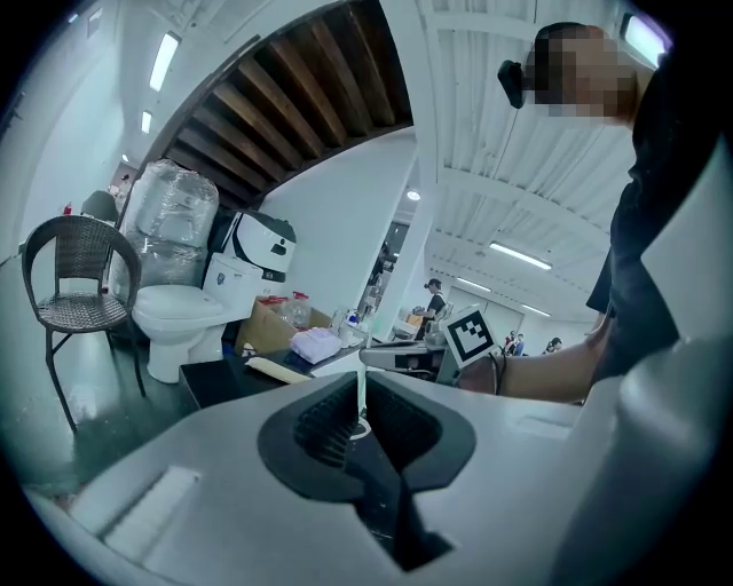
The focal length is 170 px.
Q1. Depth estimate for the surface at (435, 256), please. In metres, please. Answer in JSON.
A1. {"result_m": 4.02}

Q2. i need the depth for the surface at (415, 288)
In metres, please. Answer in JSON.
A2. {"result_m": 3.92}

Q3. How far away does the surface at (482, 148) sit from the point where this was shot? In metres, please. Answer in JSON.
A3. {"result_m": 1.30}

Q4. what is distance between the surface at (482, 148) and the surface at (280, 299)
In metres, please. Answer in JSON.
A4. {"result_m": 2.44}

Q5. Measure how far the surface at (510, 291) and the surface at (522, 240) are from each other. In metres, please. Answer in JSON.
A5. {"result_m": 1.56}

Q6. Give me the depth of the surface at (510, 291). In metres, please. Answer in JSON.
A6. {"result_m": 3.43}

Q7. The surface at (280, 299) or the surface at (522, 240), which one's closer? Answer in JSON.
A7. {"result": "surface at (280, 299)"}

